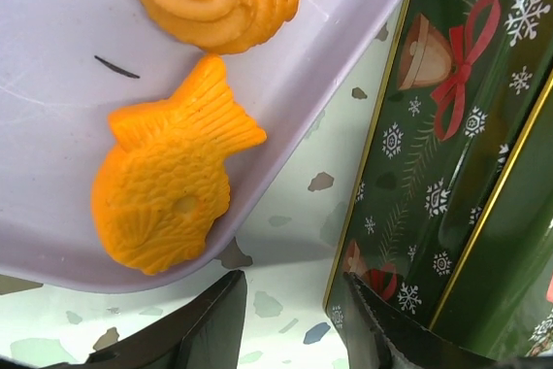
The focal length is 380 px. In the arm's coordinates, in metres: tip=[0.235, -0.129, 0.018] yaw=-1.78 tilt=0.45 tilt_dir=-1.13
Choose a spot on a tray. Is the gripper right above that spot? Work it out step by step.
Tray: at (58, 93)
Spot straight below the gripper: (285, 263)
Offset right in the image ≈ -0.058 m
Offset up in the image ≈ 0.076 m
Image right, in the arm's axes = (cos(yaw), sin(yaw)) = (cos(-1.78), sin(-1.78)) = (-0.208, -0.978)
Image up, in the arm's axes = (-sin(yaw), cos(yaw)) = (0.978, -0.208)
Move = offset right × image right + offset up × image up = -0.058 × (-0.208, -0.978) + 0.076 × (0.978, -0.208) = (0.086, 0.041) m
Goal = tip + move = (0.235, -0.129) + (0.086, 0.041) = (0.321, -0.088) m
Length of the move = √(0.086² + 0.041²) = 0.095 m
Lined up (within 0.02 m)? 0.095 ≥ 0.02, so no
